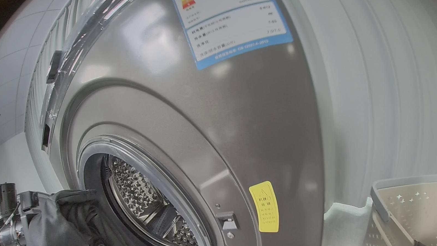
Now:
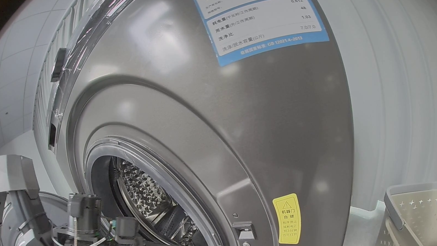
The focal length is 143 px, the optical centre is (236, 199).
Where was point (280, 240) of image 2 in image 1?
[260, 229]
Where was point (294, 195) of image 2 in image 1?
[268, 182]
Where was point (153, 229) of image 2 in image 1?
[145, 228]
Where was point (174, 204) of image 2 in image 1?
[165, 203]
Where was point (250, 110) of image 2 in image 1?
[224, 107]
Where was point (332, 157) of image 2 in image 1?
[301, 146]
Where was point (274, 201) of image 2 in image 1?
[251, 189]
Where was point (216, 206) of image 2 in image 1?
[200, 197]
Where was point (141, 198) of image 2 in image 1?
[132, 198]
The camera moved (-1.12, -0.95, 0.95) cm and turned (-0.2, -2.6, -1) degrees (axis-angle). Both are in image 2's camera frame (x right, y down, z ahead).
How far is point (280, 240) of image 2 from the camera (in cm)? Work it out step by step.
In image 1: (260, 229)
Lens distortion: small
With the camera's turn undone = (260, 229) rotated by (0.2, 2.6, 1) degrees = (266, 229)
Disparity in x = 266 − 280 = -14 px
Pixels from centre = 266 − 236 = 30 px
Depth = (focal length × move right − pixels from centre × move ahead) ÷ disparity = (143 × (-1.12) − 30 × 0.95) ÷ (-14) = (-160.16 − 28.5) ÷ (-14) = -188.66 ÷ (-14) = 13.5 cm
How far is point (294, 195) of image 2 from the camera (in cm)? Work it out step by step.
In image 1: (268, 182)
Lens distortion: small
With the camera's turn undone = (268, 182) rotated by (0.2, 2.6, 1) degrees = (275, 182)
Disparity in x = 275 − 294 = -19 px
Pixels from centre = 275 − 236 = 39 px
Depth = (focal length × move right − pixels from centre × move ahead) ÷ disparity = (143 × (-1.12) − 39 × 0.95) ÷ (-19) = (-160.16 − 37.05) ÷ (-19) = -197.21 ÷ (-19) = 10.4 cm
